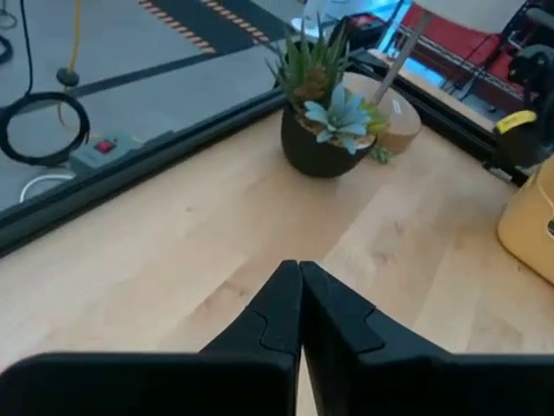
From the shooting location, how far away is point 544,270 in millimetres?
401

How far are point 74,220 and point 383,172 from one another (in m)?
0.340

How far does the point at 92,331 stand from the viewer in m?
0.226

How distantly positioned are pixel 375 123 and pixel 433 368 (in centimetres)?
35.0

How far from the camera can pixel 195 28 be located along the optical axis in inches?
97.29

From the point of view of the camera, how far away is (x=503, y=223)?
0.437 metres

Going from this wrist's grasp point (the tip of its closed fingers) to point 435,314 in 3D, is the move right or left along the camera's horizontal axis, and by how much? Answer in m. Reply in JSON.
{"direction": "right", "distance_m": 0.132}

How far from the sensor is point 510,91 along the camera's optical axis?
212.1cm

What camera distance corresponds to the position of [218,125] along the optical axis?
1.263ft

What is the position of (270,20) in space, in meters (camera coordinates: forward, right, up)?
(2.977, -0.053, 1.490)

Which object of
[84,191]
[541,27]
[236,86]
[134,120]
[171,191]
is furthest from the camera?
[236,86]

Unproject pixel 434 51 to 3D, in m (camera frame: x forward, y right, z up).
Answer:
(2.292, 0.959, 0.953)

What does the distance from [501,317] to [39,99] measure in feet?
4.413

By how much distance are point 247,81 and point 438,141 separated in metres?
1.827

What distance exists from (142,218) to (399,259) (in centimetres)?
23.9

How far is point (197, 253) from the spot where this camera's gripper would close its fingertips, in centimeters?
19.4

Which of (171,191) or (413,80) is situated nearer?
(171,191)

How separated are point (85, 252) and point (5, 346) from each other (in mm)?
74

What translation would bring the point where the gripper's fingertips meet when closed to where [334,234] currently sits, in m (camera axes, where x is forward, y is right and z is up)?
(0.246, 0.046, -0.004)

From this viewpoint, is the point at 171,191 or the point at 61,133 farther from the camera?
the point at 61,133

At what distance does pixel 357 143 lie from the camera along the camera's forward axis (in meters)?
0.359

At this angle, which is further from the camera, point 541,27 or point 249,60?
point 249,60

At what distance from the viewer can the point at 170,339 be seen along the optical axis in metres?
0.239

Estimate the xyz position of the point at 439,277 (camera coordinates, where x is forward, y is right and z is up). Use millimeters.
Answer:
(365, 158, -68)

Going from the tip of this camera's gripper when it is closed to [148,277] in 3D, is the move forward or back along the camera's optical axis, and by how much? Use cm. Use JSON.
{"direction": "forward", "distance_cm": 15.3}

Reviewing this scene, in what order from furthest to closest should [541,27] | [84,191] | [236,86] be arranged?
[236,86] > [541,27] > [84,191]

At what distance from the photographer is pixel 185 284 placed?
0.269 metres
